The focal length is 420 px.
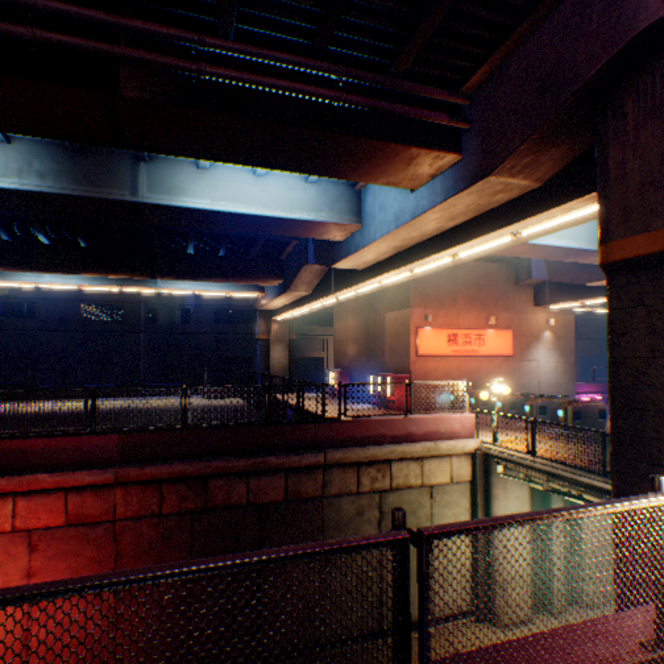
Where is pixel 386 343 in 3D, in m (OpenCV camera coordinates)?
(3.39, 0.72, 26.77)

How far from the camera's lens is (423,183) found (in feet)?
37.4

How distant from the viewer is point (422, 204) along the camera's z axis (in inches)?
445

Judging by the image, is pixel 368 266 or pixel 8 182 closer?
pixel 8 182

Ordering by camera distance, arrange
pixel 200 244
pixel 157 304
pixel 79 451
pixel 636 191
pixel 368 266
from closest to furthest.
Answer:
pixel 636 191 → pixel 79 451 → pixel 368 266 → pixel 200 244 → pixel 157 304

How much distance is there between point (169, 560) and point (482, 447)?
10.8 m

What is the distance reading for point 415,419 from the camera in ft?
49.0

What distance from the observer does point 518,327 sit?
26998 millimetres

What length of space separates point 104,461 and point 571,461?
1298cm

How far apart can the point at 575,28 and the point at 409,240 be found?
7074 millimetres

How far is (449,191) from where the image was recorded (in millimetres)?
10212

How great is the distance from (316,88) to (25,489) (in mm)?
11756

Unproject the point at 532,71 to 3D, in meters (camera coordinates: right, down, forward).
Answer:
(3.65, -4.75, 7.99)

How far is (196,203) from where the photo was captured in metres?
13.0

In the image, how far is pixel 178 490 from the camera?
11.8m

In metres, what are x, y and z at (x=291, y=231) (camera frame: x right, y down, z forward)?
(-1.50, -3.69, 15.46)

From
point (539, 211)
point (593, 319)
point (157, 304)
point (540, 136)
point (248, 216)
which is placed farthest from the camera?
point (593, 319)

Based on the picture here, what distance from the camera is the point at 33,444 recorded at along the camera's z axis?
35.3 feet

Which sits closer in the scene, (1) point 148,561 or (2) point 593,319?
(1) point 148,561

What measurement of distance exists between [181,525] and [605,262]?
1201 centimetres

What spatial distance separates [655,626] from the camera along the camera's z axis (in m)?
3.27

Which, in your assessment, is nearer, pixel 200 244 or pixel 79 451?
pixel 79 451

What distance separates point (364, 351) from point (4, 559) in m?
22.7
